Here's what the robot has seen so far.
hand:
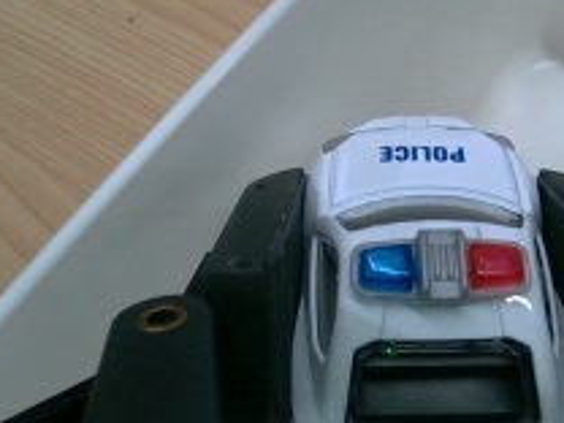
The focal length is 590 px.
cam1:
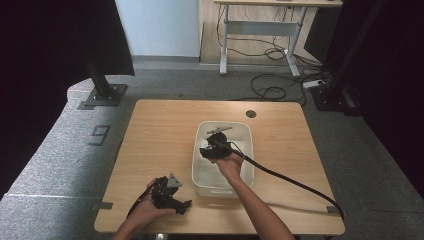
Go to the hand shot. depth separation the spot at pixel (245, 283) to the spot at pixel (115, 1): 7 inches
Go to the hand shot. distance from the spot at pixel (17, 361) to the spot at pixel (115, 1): 7 inches
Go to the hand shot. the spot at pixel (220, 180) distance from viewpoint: 4 inches
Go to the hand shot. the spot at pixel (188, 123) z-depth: 4 inches
